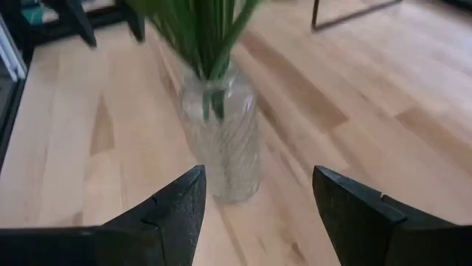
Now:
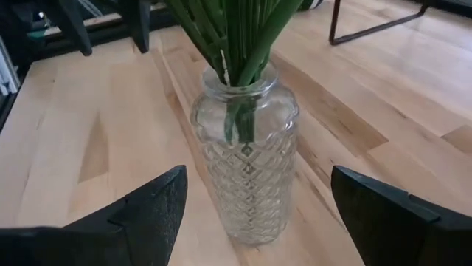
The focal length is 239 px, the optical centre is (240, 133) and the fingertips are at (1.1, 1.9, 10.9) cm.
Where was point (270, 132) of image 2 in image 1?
[236, 113]
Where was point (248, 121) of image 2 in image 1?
[219, 106]
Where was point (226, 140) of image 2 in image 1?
[204, 121]
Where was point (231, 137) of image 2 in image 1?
[208, 118]
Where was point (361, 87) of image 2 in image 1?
[334, 73]
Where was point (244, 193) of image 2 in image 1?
[220, 160]
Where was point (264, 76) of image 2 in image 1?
[228, 72]
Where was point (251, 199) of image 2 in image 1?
[226, 165]
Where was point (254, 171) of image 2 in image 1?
[226, 144]
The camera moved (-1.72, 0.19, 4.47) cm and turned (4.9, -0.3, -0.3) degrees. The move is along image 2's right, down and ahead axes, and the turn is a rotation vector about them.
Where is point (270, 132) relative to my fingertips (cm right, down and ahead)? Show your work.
In image 1: (236, 113)
Lens distortion: small
Corrected for the turn = (236, 113) rotated by (-4.9, 0.3, 0.3) degrees = (237, 133)
Parallax in x = 237 − 270 = -33 px
Pixels from centre = 237 − 240 = -3 px
Depth = (focal length × move right − pixels from centre × move ahead) ÷ parallax = (239 × (-1.72) − (-3) × 4.47) ÷ (-33) = (-411.08 − (-13.41)) ÷ (-33) = -397.67 ÷ (-33) = 12.1 cm
Right of the camera = (x − centre x) × depth ÷ focal length = (270 − 240) × 12.1 ÷ 239 = 1.5 cm
Down from the camera = (y − centre y) × depth ÷ focal length = (132 − 133) × 12.1 ÷ 239 = -0.1 cm
Offset = (right, down, depth) − fingertips = (1.5, -0.1, 12.1) − (1.1, 1.9, 10.9) = (0.4, -2.0, 1.2) cm
Would closing now pinch that exact spot? no
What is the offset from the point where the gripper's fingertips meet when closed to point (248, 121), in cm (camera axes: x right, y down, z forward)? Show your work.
In image 1: (219, 106)
Lens distortion: small
Corrected for the turn = (219, 106) rotated by (-4.9, 0.3, 0.3) degrees = (220, 126)
Parallax in x = 220 − 248 = -28 px
Pixels from centre = 220 − 240 = -20 px
Depth = (focal length × move right − pixels from centre × move ahead) ÷ parallax = (239 × (-1.72) − (-20) × 4.47) ÷ (-28) = (-411.08 − (-89.4)) ÷ (-28) = -321.68 ÷ (-28) = 11.5 cm
Right of the camera = (x − centre x) × depth ÷ focal length = (248 − 240) × 11.5 ÷ 239 = 0.4 cm
Down from the camera = (y − centre y) × depth ÷ focal length = (121 − 133) × 11.5 ÷ 239 = -0.6 cm
Offset = (right, down, depth) − fingertips = (0.4, -0.6, 11.5) − (1.1, 1.9, 10.9) = (-0.7, -2.5, 0.6) cm
Would closing now pinch that exact spot? no
